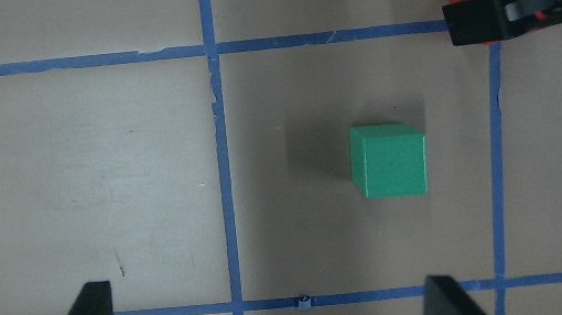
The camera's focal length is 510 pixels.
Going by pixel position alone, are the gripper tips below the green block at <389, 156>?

Yes.

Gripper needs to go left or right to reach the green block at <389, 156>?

Right.

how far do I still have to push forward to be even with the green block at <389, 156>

241mm.

